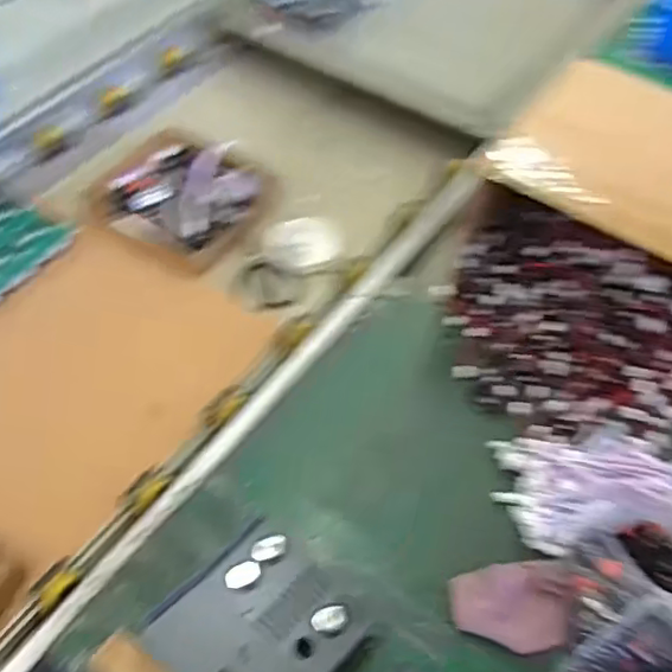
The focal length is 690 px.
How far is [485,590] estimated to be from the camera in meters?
0.656

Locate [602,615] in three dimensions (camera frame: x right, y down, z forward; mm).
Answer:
(255, 265, 606)

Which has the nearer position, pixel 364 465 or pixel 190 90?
pixel 364 465

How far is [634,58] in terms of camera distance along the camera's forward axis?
1.270m

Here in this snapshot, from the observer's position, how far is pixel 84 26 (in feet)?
5.288

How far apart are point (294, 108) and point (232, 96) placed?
106 mm

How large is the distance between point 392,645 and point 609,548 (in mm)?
227

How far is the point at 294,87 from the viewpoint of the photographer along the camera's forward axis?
1.360 metres

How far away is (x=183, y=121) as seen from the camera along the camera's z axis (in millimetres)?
1276

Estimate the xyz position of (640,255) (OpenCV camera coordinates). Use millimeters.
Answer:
(363, -84, 863)

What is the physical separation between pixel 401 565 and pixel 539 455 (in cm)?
20.4

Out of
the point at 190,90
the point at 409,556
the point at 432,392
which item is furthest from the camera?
the point at 190,90

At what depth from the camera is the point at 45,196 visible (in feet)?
3.733

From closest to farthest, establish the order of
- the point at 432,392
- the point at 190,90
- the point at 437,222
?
the point at 432,392 → the point at 437,222 → the point at 190,90

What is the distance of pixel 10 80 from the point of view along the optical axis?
4.964ft

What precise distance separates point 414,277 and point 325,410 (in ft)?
0.832

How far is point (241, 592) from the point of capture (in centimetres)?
63.9

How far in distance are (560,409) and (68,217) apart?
77.6 centimetres

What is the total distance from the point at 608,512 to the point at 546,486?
71 millimetres

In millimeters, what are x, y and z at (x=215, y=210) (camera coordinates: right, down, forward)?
(-183, -174, 1139)

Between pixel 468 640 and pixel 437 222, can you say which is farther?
pixel 437 222

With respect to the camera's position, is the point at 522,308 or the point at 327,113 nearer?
the point at 522,308

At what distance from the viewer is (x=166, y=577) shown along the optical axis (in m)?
0.678
